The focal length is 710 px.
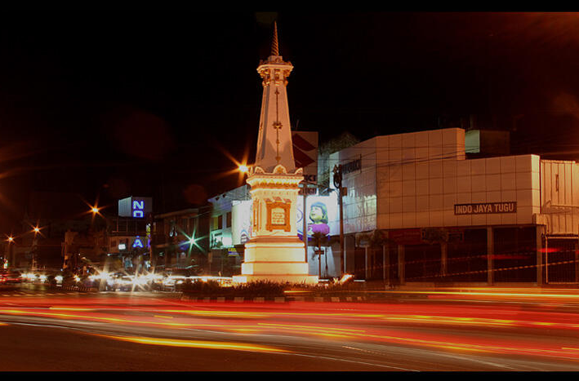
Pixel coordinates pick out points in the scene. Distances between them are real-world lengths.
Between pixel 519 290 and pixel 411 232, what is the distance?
1917cm

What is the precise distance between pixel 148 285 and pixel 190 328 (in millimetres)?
28011

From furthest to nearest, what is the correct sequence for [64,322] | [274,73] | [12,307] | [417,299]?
[274,73]
[417,299]
[12,307]
[64,322]

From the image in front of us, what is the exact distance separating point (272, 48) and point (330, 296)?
43.9ft

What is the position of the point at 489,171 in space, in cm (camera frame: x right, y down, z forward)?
(1423, -134, 5008)

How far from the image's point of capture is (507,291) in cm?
3335

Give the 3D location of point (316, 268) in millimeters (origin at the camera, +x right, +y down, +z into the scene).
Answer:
(2525, 7341, 66204)

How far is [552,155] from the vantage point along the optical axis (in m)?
54.4

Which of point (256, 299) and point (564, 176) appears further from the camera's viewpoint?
point (564, 176)

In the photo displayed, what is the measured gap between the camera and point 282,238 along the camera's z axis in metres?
33.4

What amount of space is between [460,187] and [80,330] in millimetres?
39550

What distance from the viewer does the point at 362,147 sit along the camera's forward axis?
58.5 m

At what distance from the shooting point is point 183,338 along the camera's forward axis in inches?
546

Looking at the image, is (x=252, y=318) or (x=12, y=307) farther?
(x=12, y=307)

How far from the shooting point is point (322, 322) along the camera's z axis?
55.4 feet

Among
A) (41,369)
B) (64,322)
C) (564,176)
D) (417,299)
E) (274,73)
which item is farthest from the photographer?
(564,176)

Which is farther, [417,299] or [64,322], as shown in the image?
[417,299]

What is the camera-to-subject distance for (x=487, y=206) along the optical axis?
49826mm

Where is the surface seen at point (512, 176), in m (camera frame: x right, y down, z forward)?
(15.50, -0.97, 48.93)

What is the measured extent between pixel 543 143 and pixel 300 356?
51.4 m

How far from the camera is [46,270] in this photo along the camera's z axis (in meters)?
77.1

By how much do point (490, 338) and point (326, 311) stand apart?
26.5 feet

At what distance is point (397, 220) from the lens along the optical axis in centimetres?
5442
